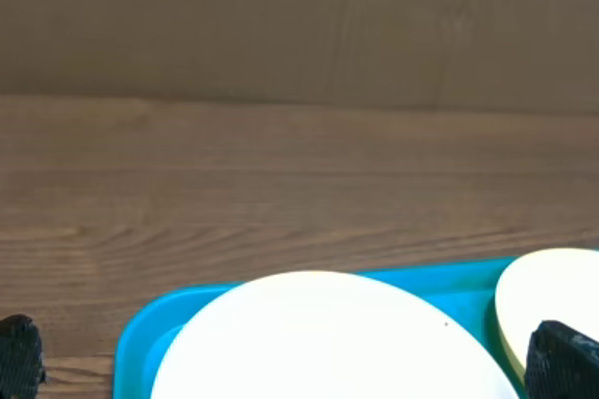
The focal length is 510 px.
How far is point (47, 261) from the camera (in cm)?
34.7
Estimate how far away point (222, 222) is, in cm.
40.3
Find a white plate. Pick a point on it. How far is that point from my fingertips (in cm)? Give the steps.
Where the fingertips would meet: at (278, 343), depth ≈ 9.5 cm
White plate: at (315, 340), depth ≈ 30.0 cm
Forward = object depth - fingertip depth = 30.0 - 9.5 = 20.5 cm
Right of the fingertips ≈ 2.0 cm
Down from the fingertips ≈ 7.1 cm
Distance = √(forward² + right² + down²) = √(20.5² + 2.0² + 7.1²) = 21.8 cm
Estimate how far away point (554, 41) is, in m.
0.621
